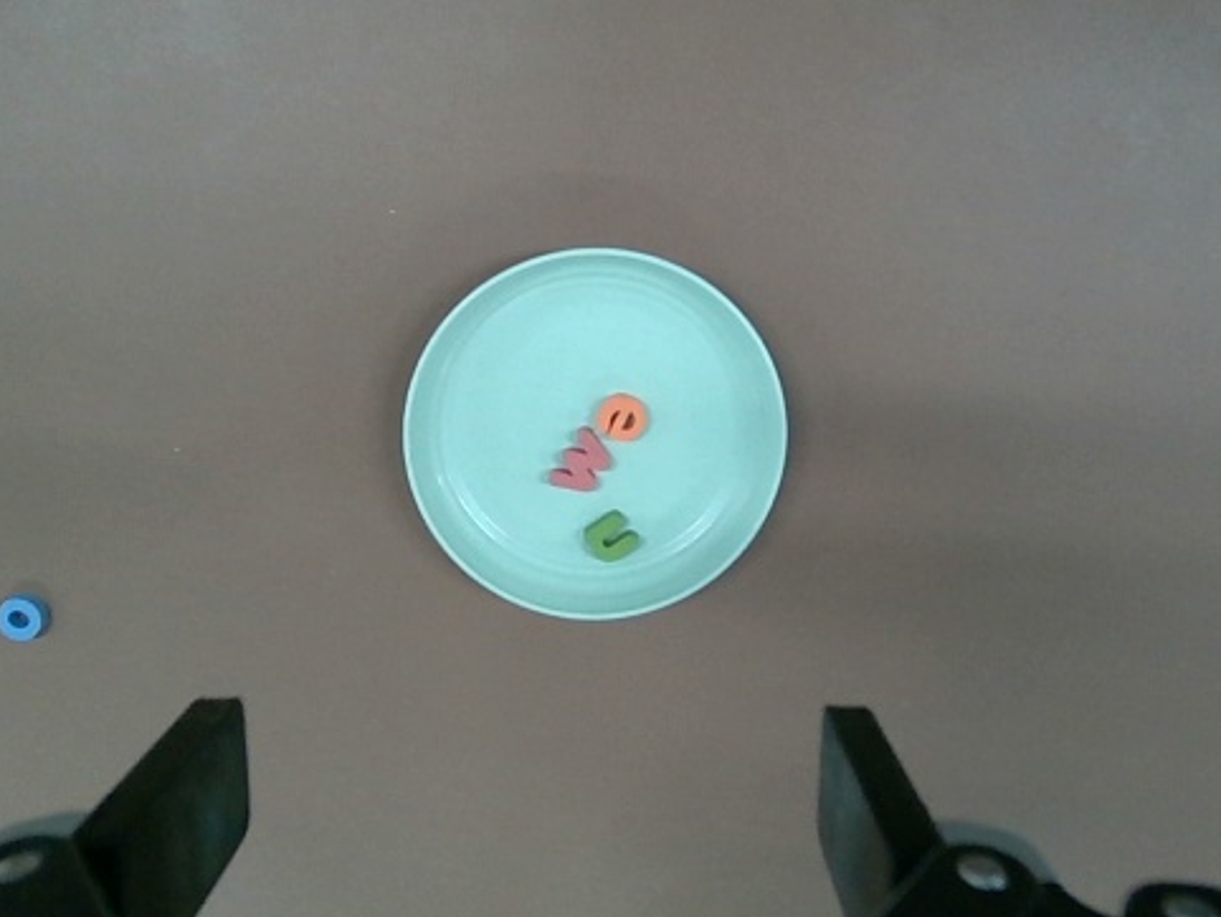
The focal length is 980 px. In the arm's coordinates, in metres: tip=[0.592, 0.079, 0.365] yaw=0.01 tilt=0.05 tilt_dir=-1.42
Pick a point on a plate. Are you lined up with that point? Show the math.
Plate: pixel (581, 328)
Going straight down, the gripper lands at: (575, 374)
Offset right in the image ≈ 0.003 m
Offset up in the image ≈ 0.025 m
Image right, in the arm's axes = (cos(yaw), sin(yaw)) = (cos(0.01), sin(0.01)) = (1.000, 0.010)
Image up, in the arm's axes = (-sin(yaw), cos(yaw)) = (-0.010, 1.000)
Move = offset right × image right + offset up × image up = 0.003 × (1.000, 0.010) + 0.025 × (-0.010, 1.000) = (0.003, 0.025) m
Goal = tip + move = (0.592, 0.079) + (0.003, 0.025) = (0.595, 0.104) m
Distance to move = √(0.003² + 0.025²) = 0.025 m
Lined up (within 0.02 m)? 0.025 ≥ 0.02, so no
